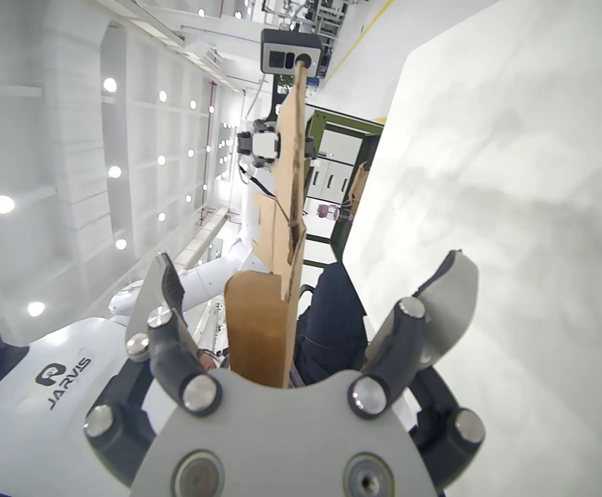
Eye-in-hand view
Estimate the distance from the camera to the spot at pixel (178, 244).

21.2 ft

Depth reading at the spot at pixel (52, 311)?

11.5 ft

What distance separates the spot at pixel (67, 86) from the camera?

10.0 ft

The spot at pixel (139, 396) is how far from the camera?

0.2 ft

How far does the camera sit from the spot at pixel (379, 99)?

6.6 ft

